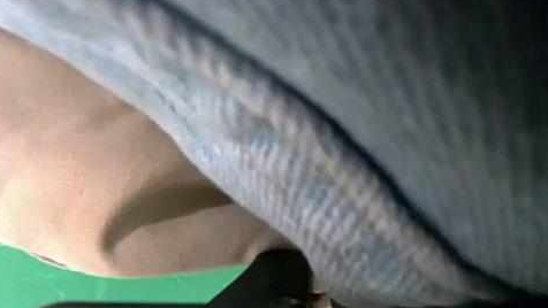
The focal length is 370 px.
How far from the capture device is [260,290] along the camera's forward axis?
0.059 meters

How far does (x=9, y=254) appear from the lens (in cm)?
13.9

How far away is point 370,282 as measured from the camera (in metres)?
0.053

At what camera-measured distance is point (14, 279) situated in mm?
140

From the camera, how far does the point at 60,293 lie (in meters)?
0.146

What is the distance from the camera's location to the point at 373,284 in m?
0.053

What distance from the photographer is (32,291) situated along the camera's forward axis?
14.3cm

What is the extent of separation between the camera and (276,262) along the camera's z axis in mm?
70
